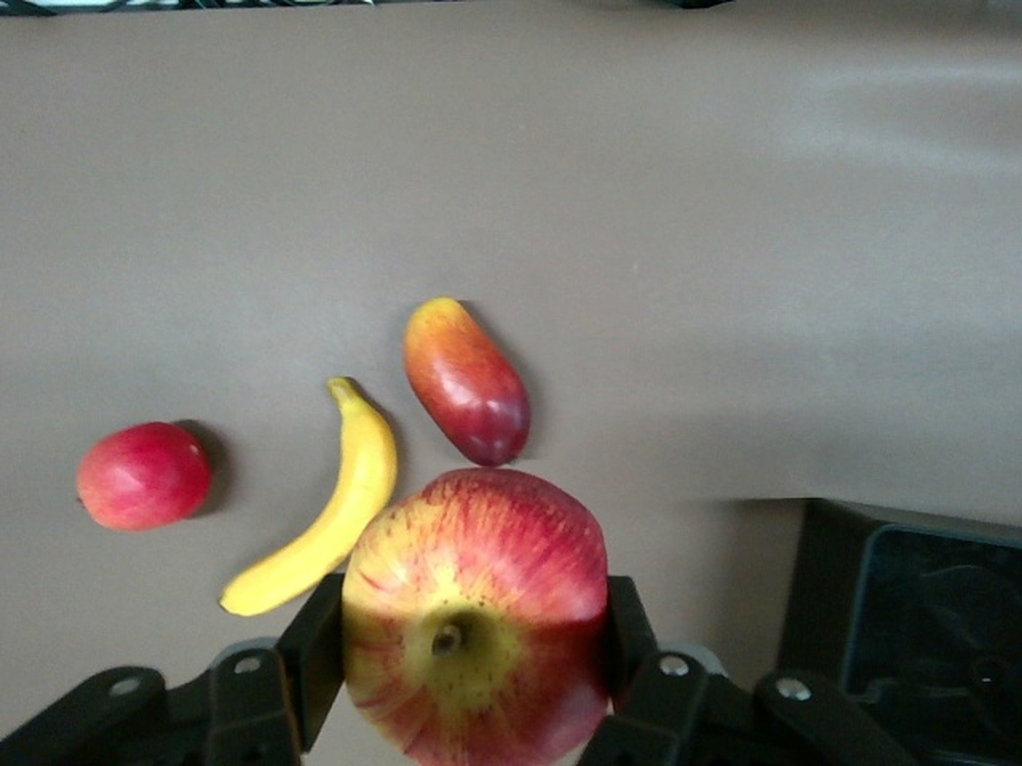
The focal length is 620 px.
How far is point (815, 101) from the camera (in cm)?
43.0
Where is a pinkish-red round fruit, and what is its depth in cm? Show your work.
Pixel: (144, 477)
Edges: (128, 427), (157, 525)
Span in pixels = √((157 - 128)² + (525 - 427)²) = 102 px
Actual span ≈ 6.9 cm
Distance = focal length · actual span / span in pixels = 620 · 6.9 / 102 = 41.9 cm
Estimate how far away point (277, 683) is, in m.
0.11
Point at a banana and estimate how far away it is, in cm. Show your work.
Pixel: (278, 578)
Edges: (275, 606), (374, 409)
Span in pixels = √((374 - 275)² + (606 - 409)²) = 220 px
Actual span ≈ 15.8 cm
Distance = focal length · actual span / span in pixels = 620 · 15.8 / 220 = 44.5 cm
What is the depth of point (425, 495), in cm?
15.0
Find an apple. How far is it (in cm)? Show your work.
Pixel: (473, 594)
Edges: (342, 616), (604, 616)
Span in pixels = 604 - 342 = 262 px
Actual span ≈ 5.9 cm
Distance = focal length · actual span / span in pixels = 620 · 5.9 / 262 = 14.0 cm
